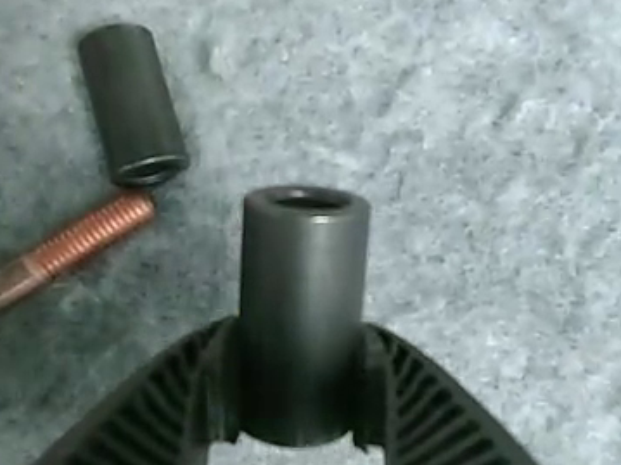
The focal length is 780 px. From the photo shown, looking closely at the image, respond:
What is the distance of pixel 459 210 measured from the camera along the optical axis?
181 mm

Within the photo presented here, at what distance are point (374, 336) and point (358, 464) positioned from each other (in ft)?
0.19

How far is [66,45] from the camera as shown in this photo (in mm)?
191

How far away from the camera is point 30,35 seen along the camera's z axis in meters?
0.19

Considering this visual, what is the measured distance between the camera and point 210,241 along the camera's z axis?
0.18m

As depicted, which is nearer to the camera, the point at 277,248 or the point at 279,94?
the point at 277,248

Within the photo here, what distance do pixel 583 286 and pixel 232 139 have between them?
0.09 metres

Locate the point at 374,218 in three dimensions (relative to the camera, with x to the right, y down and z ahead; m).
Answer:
(0.015, -0.003, 0.181)

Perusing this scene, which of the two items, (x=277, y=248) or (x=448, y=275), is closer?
(x=277, y=248)

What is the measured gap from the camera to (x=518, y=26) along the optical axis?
0.625ft

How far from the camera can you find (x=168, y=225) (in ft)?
0.60

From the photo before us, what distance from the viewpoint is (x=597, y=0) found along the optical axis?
19.2 centimetres

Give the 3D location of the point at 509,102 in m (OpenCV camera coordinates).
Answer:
(0.048, -0.032, 0.187)

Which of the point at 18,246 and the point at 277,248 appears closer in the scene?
the point at 277,248

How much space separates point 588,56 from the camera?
7.43 inches

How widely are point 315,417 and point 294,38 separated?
104 millimetres

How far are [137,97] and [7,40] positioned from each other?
0.04 metres
